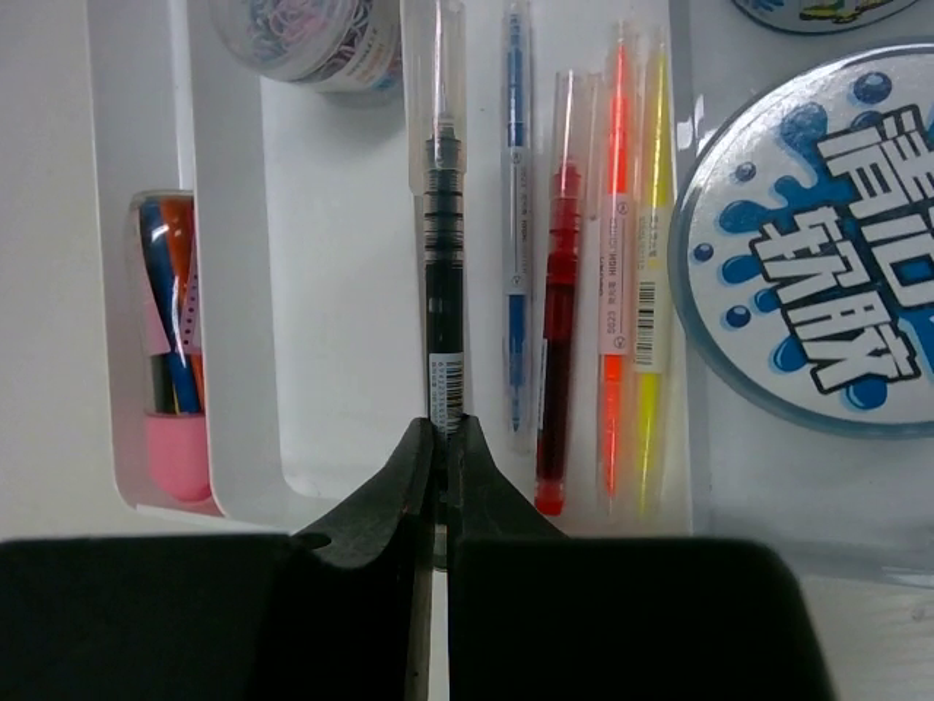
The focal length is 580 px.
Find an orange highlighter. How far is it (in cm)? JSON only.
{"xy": [618, 222], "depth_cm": 17.8}
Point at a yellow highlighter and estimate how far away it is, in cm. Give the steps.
Pixel: (653, 295)
Edges: (648, 520), (660, 34)
Size in the image = sqrt((660 - 648)^2 + (520 - 34)^2) = 486 px
Actual size: about 14.7 cm
Depth = focal length * actual size / size in the image = 580 * 14.7 / 486 = 17.5 cm
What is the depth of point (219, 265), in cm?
23.5
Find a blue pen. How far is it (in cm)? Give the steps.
Pixel: (153, 230)
Edges: (148, 199), (187, 411)
Size in the image = sqrt((187 - 148)^2 + (411 - 199)^2) = 216 px
Actual size: about 8.9 cm
Depth = focal length * actual size / size in the image = 580 * 8.9 / 216 = 23.9 cm
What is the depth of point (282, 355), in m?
0.26
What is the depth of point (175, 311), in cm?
23.6
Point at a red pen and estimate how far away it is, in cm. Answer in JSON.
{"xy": [575, 83], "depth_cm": 18.4}
